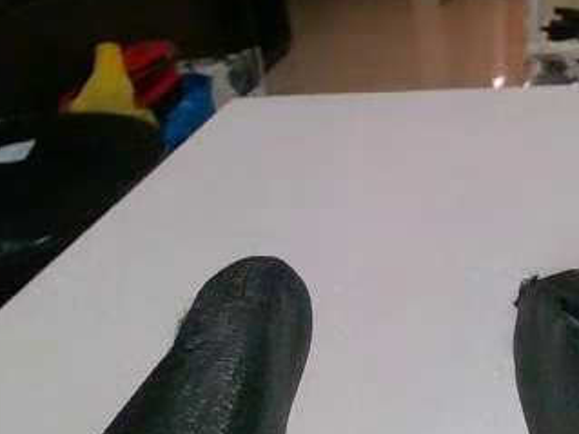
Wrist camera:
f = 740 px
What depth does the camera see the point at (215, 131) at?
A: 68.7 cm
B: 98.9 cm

A

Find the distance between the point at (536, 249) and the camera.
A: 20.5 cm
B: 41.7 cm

B

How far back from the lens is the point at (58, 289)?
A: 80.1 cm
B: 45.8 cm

B

